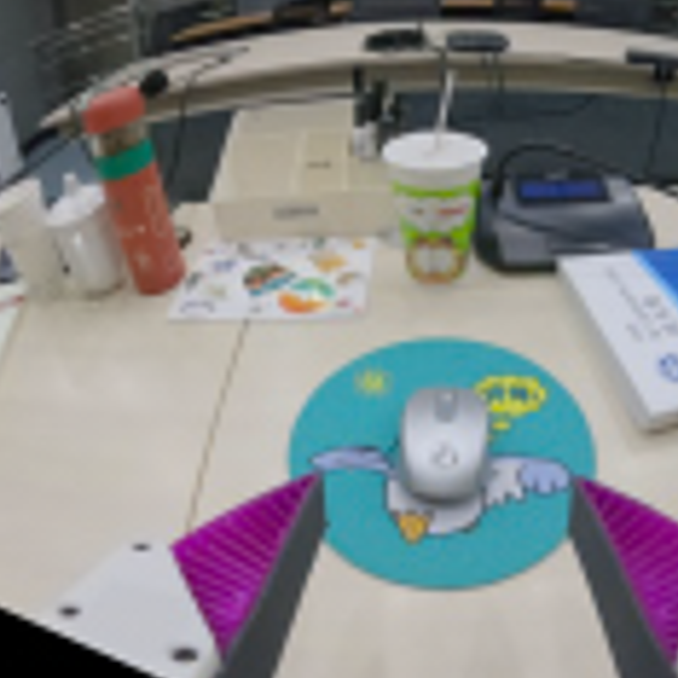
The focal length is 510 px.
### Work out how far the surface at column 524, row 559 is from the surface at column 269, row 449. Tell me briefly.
About 19.7 cm.

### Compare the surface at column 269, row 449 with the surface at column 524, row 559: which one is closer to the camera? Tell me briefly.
Closer: the surface at column 524, row 559

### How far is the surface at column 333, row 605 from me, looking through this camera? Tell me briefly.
It's 27.9 cm away.

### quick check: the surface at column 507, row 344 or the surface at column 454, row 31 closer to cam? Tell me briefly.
Should be the surface at column 507, row 344.

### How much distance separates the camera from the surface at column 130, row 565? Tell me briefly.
It's 10.1 cm away.

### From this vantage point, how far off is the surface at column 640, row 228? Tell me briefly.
Somewhere near 48.4 cm.

